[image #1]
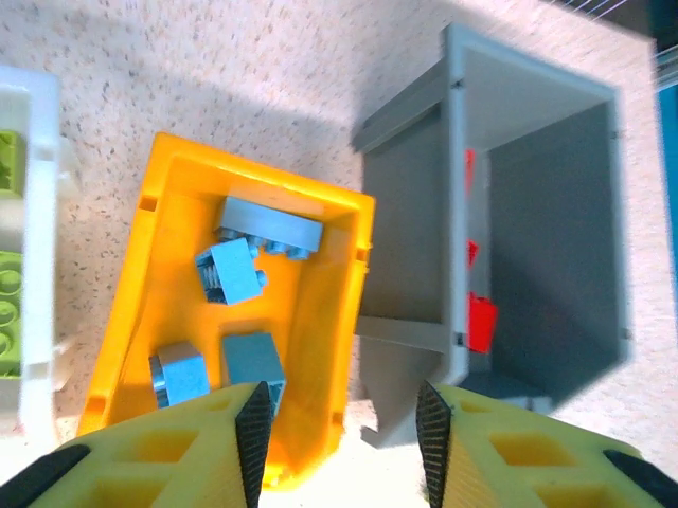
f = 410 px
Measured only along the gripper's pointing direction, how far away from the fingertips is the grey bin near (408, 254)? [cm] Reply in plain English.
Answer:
About 15.9 cm, forward only.
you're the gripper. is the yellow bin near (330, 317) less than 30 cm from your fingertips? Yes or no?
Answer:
Yes
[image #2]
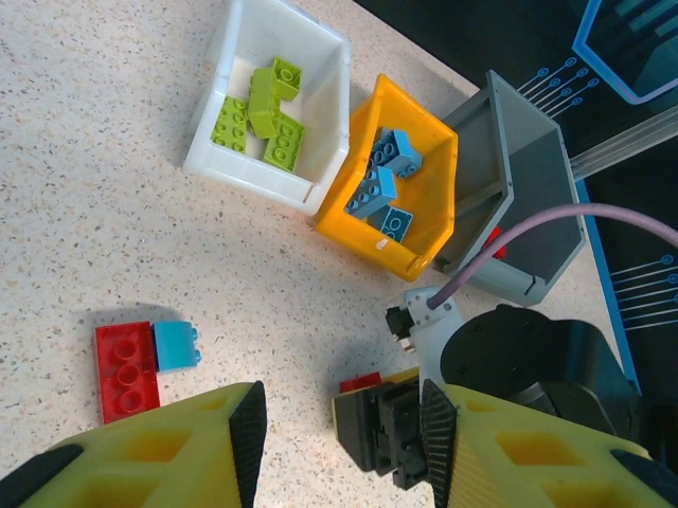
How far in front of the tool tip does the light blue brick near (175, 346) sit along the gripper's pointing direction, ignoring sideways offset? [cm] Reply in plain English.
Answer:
Estimated 14.3 cm.
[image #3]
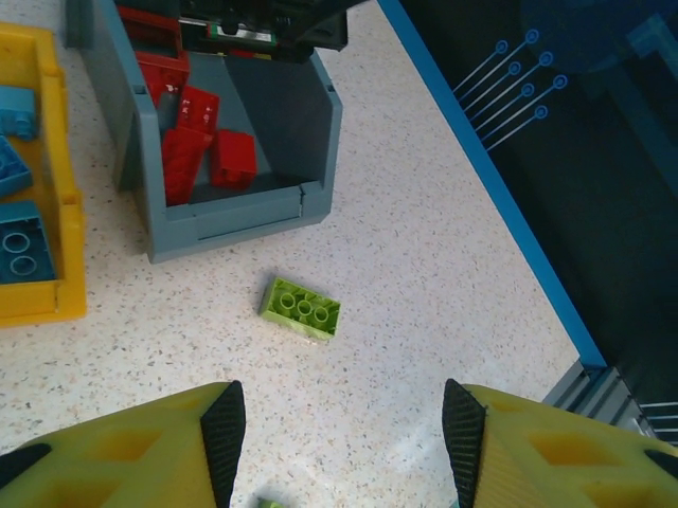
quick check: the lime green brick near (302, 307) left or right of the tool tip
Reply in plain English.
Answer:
I'd say left.
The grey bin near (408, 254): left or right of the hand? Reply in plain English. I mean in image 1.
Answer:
Hmm, right.
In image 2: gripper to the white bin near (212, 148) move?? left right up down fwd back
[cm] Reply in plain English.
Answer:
Should be 10.3 cm left, 0.1 cm up and 25.0 cm forward.
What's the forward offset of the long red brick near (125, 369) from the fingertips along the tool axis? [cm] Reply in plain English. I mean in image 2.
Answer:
12.4 cm ahead.
